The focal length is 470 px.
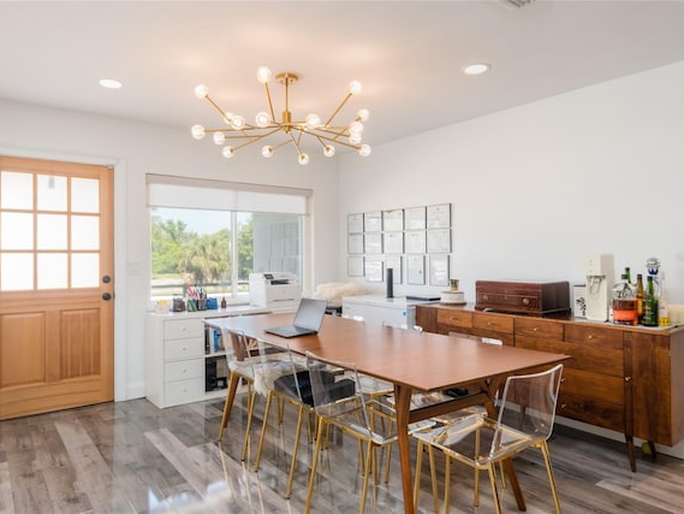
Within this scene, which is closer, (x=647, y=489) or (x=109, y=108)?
(x=647, y=489)

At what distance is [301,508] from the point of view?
2.33 metres

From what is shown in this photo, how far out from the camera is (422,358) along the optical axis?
7.33 ft

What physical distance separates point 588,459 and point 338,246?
3.36m

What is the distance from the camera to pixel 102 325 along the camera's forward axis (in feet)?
13.3

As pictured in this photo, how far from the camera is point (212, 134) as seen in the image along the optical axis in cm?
455

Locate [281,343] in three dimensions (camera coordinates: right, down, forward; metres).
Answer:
(-0.33, 0.47, 2.58)

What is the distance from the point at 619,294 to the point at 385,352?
1602 mm

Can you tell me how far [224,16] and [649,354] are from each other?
2.91 meters

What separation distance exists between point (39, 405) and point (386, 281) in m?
3.26

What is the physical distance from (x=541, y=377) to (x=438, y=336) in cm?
96

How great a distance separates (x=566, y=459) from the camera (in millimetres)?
2940

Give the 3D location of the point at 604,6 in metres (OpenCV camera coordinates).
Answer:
(1.27, -1.21, 2.32)

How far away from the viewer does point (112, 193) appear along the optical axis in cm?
411

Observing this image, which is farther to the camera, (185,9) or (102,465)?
(102,465)

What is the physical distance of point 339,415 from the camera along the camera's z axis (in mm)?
2322

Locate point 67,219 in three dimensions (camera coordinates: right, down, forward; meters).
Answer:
(-2.30, -0.31, 3.92)

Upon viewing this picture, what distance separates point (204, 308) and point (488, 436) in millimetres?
2958

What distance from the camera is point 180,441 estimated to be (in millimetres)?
3193

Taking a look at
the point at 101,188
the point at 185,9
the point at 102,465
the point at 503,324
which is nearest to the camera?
the point at 185,9

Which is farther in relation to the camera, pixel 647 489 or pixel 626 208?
pixel 626 208

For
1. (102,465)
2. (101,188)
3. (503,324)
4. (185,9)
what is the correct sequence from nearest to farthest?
(185,9), (102,465), (503,324), (101,188)

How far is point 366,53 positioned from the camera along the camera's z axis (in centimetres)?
280
